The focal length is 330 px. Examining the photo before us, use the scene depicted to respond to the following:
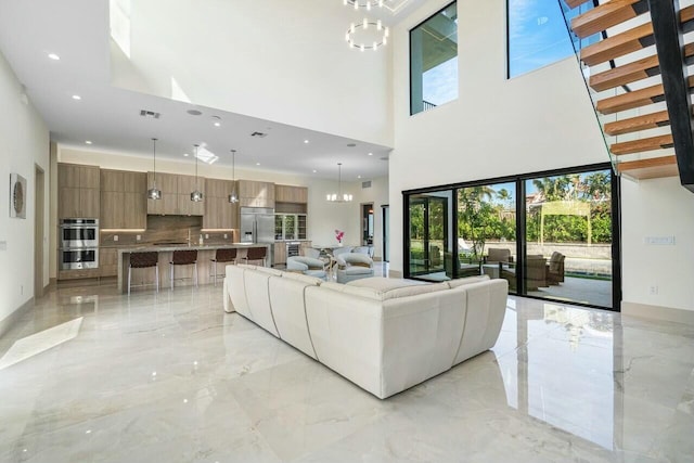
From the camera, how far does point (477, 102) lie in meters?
6.56

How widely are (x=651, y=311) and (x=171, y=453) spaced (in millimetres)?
5887

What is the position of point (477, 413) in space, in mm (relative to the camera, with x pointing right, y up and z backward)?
(893, -1245, -2246)

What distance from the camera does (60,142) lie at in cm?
775

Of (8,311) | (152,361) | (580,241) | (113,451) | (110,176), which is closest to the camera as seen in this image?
(113,451)

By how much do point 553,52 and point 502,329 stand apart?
473cm

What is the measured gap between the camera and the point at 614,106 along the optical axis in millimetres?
3445

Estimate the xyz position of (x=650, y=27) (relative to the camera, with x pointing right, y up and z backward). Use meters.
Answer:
(2.32, 1.56, -2.52)

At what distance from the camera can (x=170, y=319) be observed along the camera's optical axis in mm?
4602

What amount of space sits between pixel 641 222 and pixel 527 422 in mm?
4106

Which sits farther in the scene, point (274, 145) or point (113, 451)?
point (274, 145)

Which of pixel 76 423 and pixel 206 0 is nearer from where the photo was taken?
pixel 76 423

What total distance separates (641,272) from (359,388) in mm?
4607

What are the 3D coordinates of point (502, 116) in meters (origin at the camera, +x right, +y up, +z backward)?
(2.93, 2.16, -6.18)

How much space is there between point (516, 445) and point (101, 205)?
9959mm

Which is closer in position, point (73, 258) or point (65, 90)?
point (65, 90)

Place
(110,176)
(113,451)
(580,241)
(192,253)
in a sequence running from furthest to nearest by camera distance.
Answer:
(110,176) → (192,253) → (580,241) → (113,451)

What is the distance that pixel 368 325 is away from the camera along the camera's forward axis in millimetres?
2359

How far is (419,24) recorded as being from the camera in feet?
25.4

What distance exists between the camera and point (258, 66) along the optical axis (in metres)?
6.16

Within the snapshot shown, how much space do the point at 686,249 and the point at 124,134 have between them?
9963 mm

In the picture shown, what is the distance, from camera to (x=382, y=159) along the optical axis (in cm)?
962

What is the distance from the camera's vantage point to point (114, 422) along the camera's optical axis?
2.14 metres
